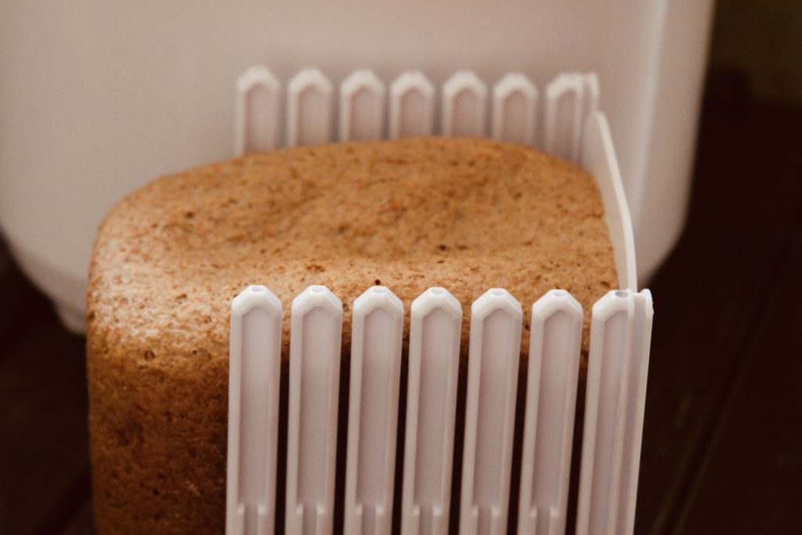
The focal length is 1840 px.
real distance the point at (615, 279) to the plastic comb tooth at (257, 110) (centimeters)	12.3
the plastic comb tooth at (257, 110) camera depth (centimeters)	51.2
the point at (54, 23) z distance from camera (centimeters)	51.2
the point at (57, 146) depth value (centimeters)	52.7
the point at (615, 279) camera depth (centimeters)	44.5
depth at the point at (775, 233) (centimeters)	67.1
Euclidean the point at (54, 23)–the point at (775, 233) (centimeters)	28.8
